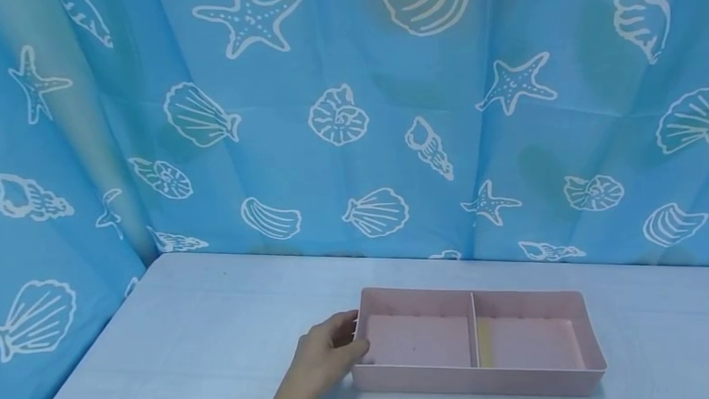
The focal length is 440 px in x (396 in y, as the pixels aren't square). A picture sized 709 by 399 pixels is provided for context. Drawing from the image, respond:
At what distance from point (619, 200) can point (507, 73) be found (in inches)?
10.47

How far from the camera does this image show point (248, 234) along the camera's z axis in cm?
72.1

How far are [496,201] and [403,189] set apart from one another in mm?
136

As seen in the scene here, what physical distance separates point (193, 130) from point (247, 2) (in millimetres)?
201

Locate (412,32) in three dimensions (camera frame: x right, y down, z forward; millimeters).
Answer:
(61, -196, 458)

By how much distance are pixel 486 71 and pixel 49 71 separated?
20.74 inches

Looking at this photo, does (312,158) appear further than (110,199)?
No

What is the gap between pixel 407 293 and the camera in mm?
616

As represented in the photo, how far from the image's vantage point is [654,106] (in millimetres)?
463

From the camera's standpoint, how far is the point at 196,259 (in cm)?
76.6

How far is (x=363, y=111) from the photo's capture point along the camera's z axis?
552mm

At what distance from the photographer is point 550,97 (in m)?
0.489

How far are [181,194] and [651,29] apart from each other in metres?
0.637

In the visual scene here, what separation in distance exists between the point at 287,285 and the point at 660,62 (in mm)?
594

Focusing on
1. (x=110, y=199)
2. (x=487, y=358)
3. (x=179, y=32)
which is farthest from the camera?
(x=110, y=199)

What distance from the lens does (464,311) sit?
616 mm

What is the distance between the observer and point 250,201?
0.668m

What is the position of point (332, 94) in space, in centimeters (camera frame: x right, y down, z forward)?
(-2.5, -14.0, 53.6)

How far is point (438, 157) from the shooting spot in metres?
0.560

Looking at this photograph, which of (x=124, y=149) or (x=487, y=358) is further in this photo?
(x=124, y=149)

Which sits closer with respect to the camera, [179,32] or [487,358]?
[179,32]

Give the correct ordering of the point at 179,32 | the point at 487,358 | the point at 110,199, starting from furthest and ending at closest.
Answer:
the point at 110,199 > the point at 487,358 > the point at 179,32

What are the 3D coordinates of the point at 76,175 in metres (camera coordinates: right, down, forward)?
(-0.344, -0.035, 0.614)
